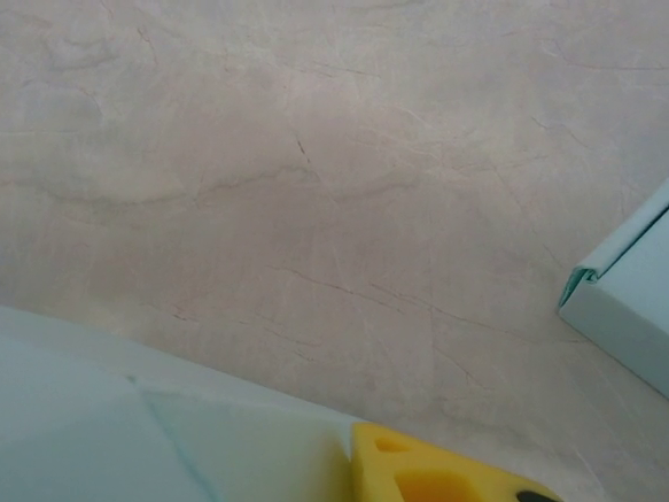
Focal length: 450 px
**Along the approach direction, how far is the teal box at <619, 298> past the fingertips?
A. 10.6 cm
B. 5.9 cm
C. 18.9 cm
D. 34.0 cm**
B.

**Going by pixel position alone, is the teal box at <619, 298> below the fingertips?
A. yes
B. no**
B.

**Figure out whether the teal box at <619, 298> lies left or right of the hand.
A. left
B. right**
B.

